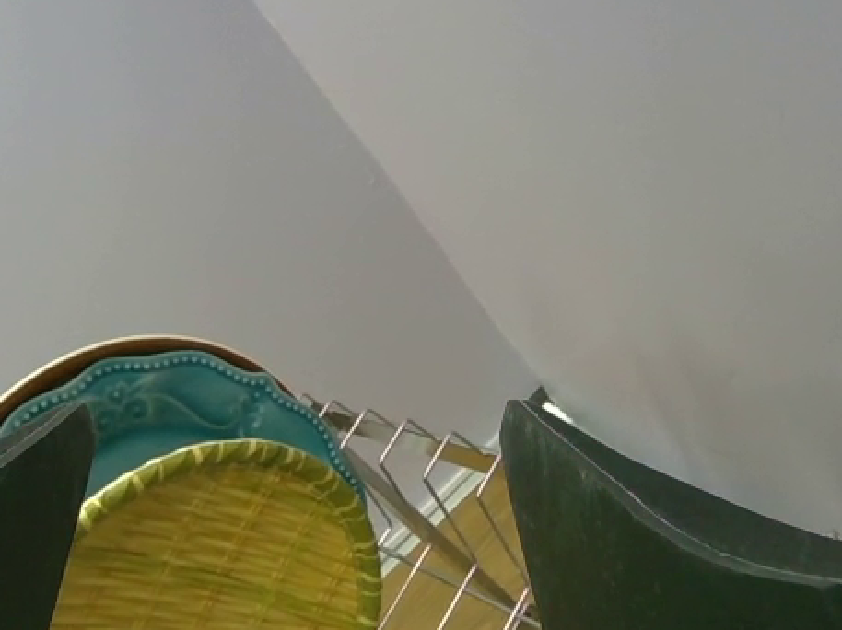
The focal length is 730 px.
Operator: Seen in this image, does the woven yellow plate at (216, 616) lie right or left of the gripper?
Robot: left
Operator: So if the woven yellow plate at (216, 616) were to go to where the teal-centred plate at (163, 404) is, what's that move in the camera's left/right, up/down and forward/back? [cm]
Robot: 3.1 to the left, then 8.1 up, then 4.6 forward
